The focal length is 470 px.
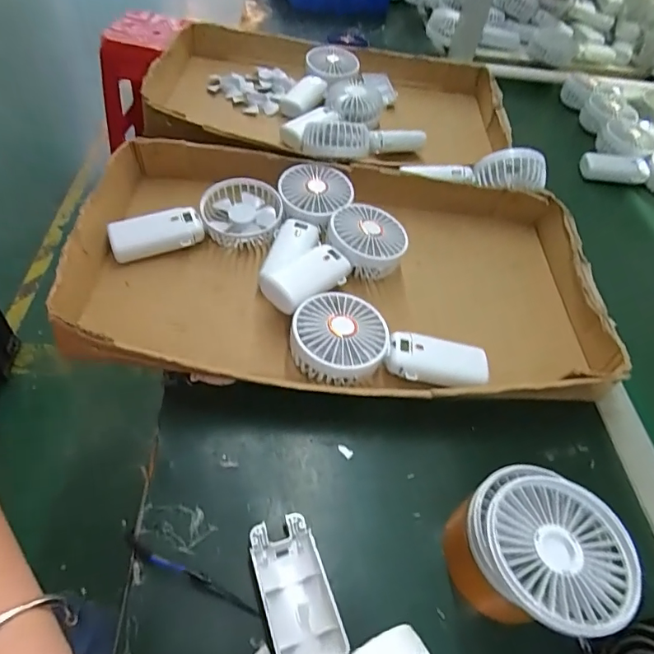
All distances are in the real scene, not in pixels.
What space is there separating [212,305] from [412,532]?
0.28 m

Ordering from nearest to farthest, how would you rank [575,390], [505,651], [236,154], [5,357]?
[505,651]
[575,390]
[236,154]
[5,357]

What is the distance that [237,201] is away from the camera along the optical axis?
54.8cm

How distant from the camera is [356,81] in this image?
74.0 centimetres

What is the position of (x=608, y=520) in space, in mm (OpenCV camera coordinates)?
(181, 124, 302)

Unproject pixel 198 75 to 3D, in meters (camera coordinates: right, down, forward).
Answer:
(-0.205, -0.404, 0.752)

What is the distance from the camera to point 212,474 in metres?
0.37

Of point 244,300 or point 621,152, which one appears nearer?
point 244,300

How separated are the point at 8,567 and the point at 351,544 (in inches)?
8.82

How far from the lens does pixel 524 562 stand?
27.8 centimetres

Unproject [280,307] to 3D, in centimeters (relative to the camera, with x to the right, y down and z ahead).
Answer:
(-4.4, -1.8, 44.3)

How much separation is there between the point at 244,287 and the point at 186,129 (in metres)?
0.25

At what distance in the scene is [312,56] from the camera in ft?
2.58

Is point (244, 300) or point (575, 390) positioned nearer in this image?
point (575, 390)

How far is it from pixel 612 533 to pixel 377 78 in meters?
0.76

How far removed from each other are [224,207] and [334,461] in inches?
12.44

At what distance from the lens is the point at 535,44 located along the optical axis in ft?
3.05

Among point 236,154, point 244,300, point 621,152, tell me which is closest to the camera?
point 244,300

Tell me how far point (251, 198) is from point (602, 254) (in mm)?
513

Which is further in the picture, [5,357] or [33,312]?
[33,312]

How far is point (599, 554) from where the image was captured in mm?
286

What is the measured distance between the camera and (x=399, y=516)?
1.209ft

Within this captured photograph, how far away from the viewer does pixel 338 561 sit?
34.2 centimetres
